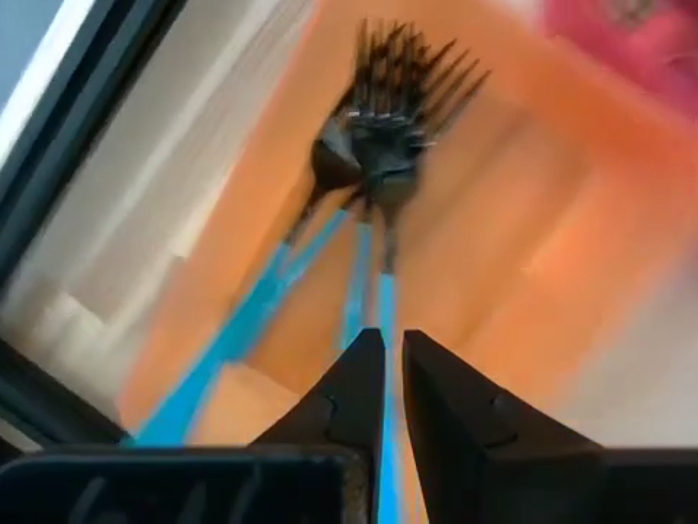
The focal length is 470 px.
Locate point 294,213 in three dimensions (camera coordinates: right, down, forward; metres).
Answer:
(-0.024, -0.021, 0.208)

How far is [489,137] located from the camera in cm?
19.6

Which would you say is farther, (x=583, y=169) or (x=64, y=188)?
(x=64, y=188)

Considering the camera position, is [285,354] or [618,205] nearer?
[618,205]

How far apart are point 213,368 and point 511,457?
19.8 centimetres

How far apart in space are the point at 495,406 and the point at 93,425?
0.24m

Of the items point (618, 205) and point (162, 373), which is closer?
point (618, 205)

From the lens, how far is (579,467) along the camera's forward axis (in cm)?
3.8

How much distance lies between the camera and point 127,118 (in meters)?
0.21

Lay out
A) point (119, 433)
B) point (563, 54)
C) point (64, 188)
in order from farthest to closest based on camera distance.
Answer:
point (119, 433), point (64, 188), point (563, 54)

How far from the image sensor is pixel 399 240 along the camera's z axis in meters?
0.21

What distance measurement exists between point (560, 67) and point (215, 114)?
142mm

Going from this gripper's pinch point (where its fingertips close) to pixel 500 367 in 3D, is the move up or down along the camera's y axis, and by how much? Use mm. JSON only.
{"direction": "down", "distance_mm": 30}

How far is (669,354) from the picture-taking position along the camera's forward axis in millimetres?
213

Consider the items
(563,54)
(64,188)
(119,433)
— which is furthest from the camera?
(119,433)

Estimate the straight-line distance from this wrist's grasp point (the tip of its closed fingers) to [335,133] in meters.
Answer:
0.11

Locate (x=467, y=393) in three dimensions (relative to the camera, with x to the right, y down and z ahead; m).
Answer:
(0.018, 0.020, 0.073)

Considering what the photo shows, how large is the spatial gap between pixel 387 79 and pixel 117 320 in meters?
0.17

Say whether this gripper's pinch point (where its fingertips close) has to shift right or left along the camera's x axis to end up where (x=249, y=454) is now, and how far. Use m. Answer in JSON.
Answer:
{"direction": "left", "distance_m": 0.018}

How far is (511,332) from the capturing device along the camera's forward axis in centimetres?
21.7

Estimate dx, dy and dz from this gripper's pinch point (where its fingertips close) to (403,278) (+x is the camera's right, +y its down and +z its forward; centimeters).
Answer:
(1.4, -1.2, 10.6)

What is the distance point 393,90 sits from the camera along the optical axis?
0.19m

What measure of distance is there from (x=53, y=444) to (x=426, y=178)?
8.75 inches

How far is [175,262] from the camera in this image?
223mm

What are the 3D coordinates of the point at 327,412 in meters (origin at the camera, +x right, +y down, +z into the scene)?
(-0.003, 0.021, 0.066)

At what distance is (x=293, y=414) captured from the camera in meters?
0.07

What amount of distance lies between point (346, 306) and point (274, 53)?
0.11m
